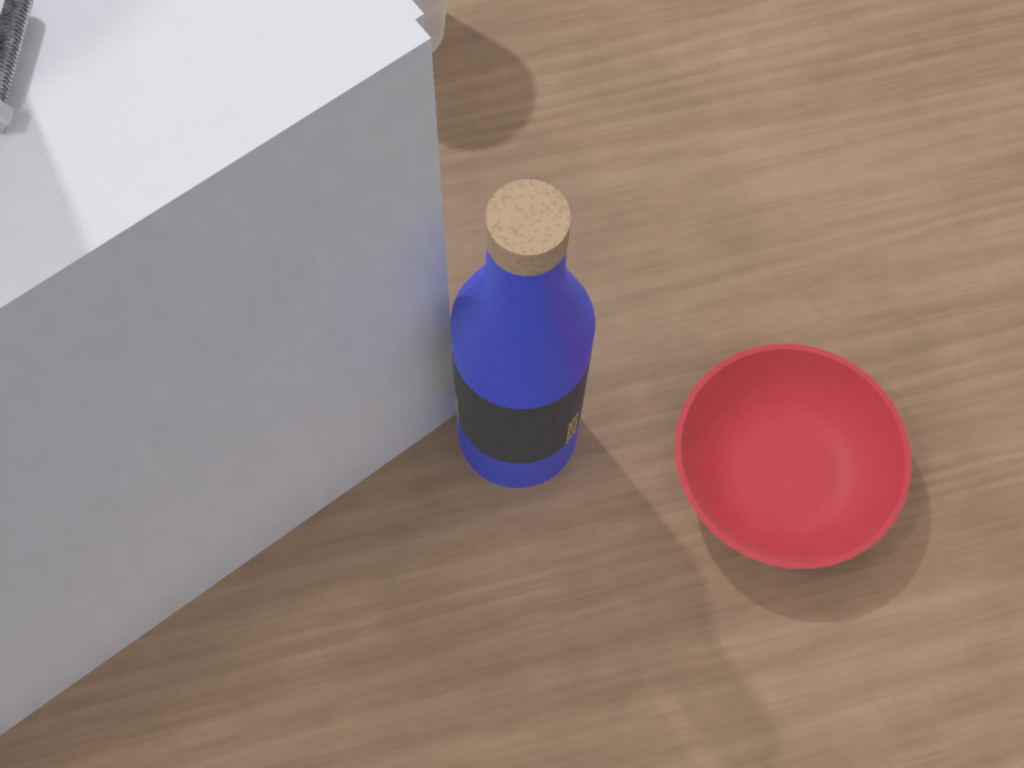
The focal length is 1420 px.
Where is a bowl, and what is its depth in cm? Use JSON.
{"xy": [793, 456], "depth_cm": 70.9}
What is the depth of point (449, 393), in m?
0.686
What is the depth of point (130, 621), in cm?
65.1
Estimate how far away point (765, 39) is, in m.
0.801
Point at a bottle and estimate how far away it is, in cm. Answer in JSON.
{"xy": [521, 342], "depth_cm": 55.5}
